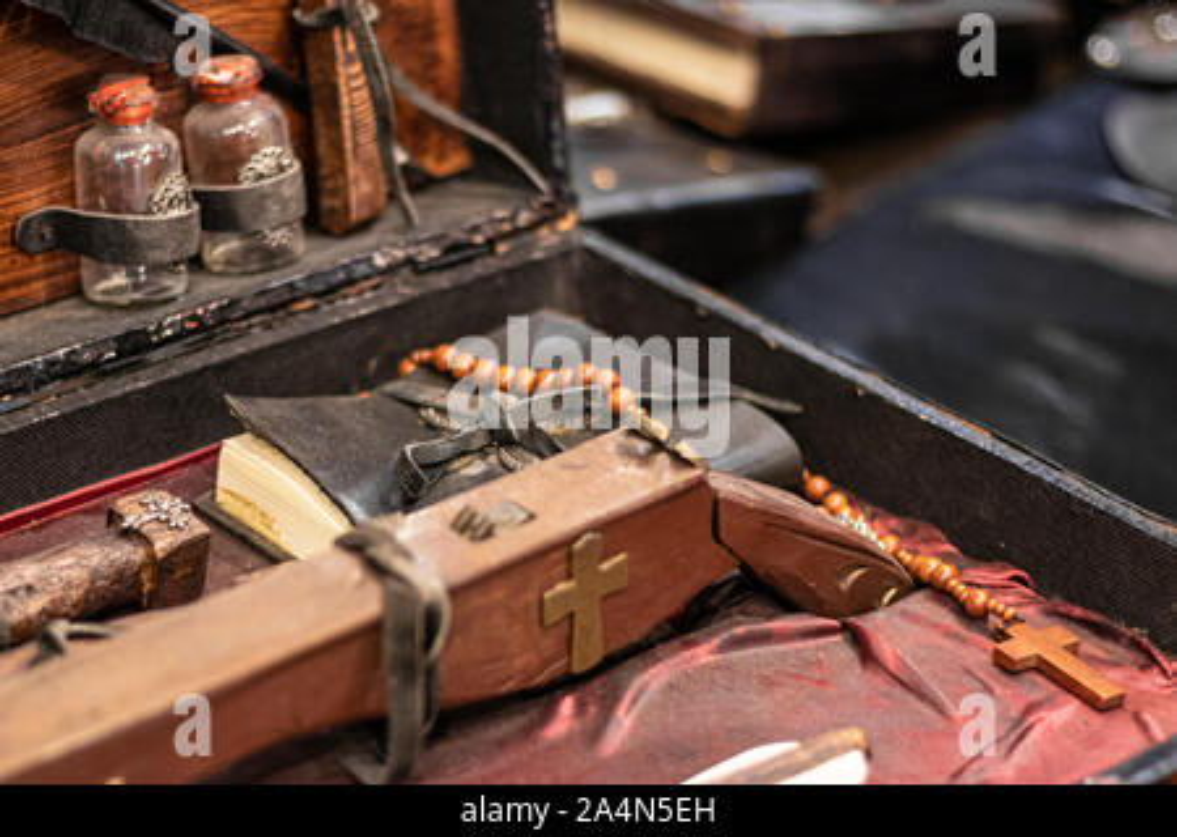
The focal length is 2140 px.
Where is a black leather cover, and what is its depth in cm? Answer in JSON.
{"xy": [396, 425], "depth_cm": 62.3}
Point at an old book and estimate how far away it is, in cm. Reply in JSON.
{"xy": [370, 435], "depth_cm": 61.1}
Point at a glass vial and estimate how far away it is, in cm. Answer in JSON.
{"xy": [129, 187], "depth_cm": 62.6}
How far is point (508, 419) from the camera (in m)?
0.59
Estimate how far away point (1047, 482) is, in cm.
60.1
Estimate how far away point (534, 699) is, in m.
0.56
